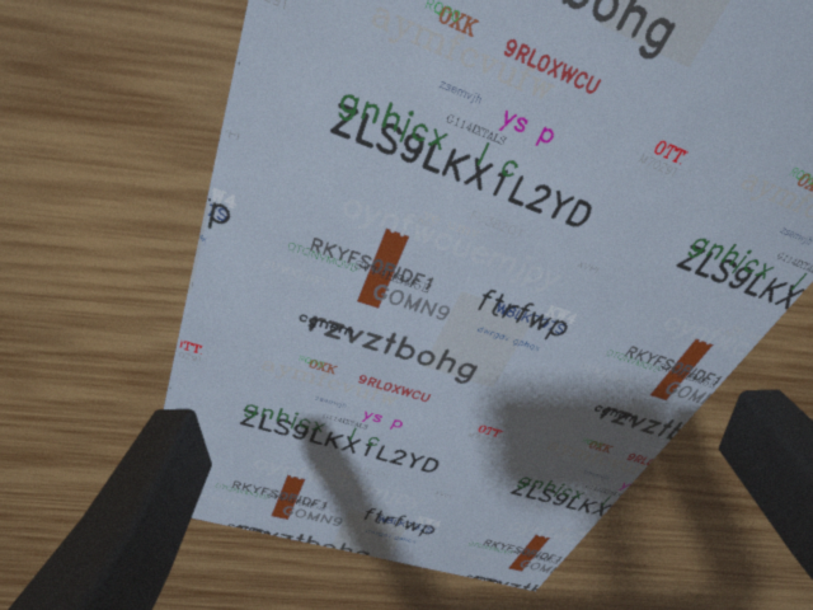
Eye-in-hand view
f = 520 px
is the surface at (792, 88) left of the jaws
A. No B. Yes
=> A. No
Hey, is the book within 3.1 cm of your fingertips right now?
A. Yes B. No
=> B. No
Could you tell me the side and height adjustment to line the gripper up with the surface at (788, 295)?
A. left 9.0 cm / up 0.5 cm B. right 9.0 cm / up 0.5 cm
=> B. right 9.0 cm / up 0.5 cm
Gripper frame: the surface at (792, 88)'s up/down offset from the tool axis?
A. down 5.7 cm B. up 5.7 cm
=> B. up 5.7 cm
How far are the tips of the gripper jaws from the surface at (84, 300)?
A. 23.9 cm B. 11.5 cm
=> B. 11.5 cm
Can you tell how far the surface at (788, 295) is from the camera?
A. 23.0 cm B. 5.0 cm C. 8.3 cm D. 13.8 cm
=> D. 13.8 cm
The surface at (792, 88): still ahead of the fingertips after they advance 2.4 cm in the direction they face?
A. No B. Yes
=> B. Yes
